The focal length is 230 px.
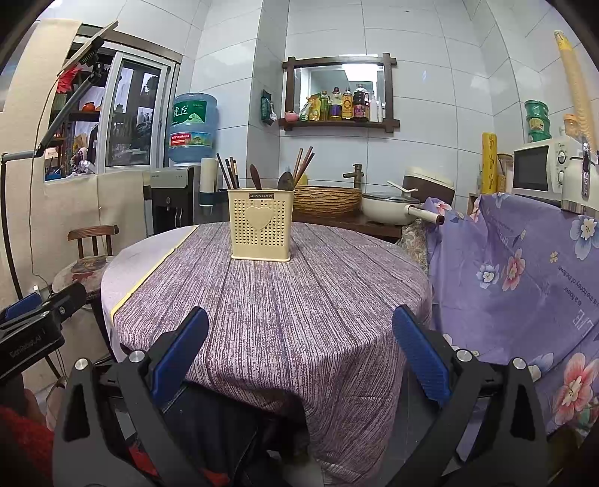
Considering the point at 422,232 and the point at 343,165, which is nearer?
the point at 422,232

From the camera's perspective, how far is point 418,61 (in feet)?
3.36

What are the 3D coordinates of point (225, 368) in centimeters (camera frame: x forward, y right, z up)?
(20.4, -7.8, -13.1)

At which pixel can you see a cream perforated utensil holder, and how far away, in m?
(261, 224), 0.486 m

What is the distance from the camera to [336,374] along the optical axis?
22.9cm

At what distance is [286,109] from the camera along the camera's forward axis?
54.61 inches

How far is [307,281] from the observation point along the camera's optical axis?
0.41 m

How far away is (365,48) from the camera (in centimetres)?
111.5

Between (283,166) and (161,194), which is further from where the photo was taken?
(283,166)

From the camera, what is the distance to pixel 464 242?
2.626 feet

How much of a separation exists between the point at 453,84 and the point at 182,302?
1.77 meters

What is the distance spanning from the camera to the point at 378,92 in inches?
46.84

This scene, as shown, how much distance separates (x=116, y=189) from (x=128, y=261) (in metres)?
0.75

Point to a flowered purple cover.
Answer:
(524, 269)

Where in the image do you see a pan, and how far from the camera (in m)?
(389, 208), 0.918 m

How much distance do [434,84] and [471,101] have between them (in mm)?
279

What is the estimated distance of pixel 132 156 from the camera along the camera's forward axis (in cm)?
98.0

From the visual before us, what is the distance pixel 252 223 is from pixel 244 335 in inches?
10.96

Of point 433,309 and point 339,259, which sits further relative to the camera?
point 433,309

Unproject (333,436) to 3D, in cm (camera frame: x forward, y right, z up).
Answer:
(25.0, 4.9, -29.2)

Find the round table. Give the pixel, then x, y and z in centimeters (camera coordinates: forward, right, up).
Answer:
(285, 300), at (34.7, -2.3, -9.0)
